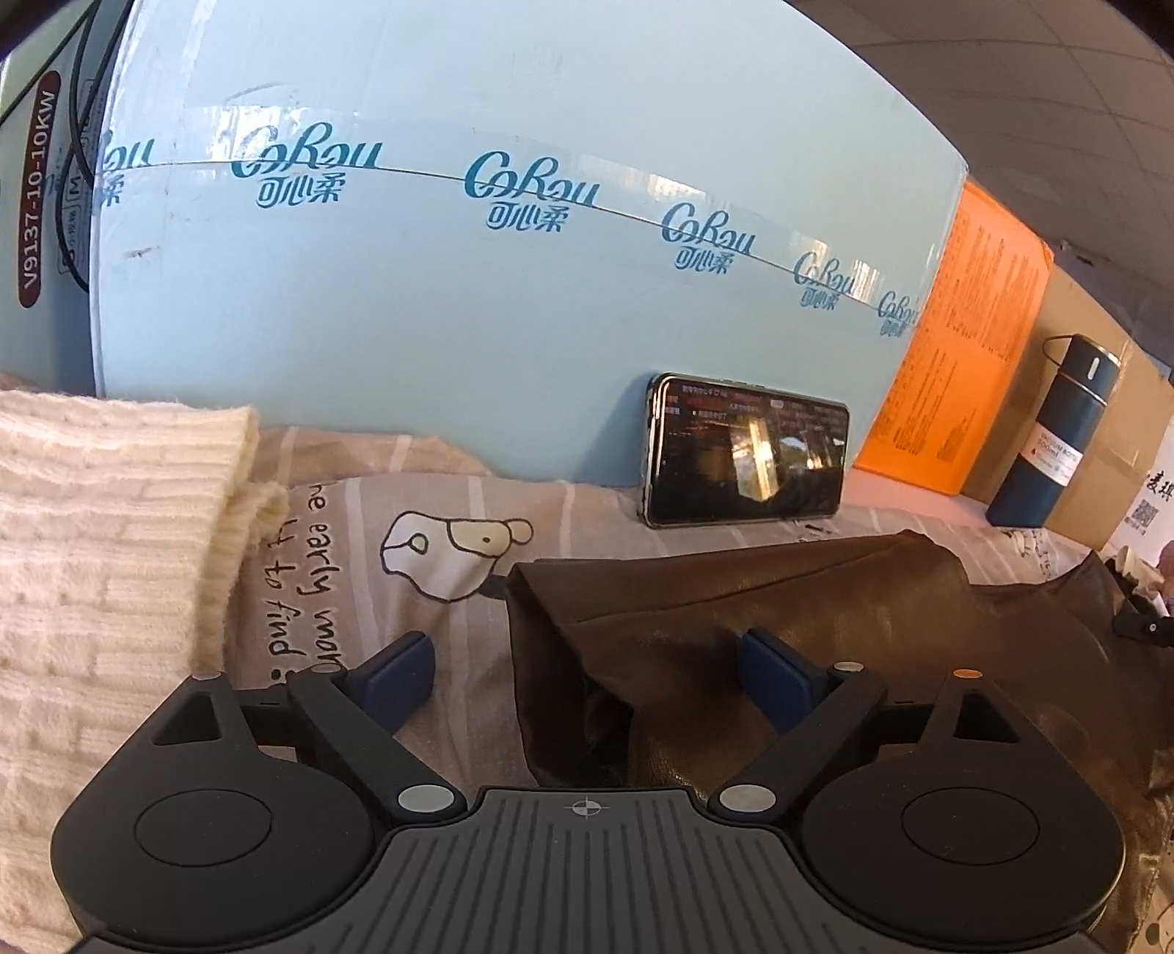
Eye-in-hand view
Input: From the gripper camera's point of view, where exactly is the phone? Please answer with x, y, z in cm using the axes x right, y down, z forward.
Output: (8.3, -2.8, 28.0)
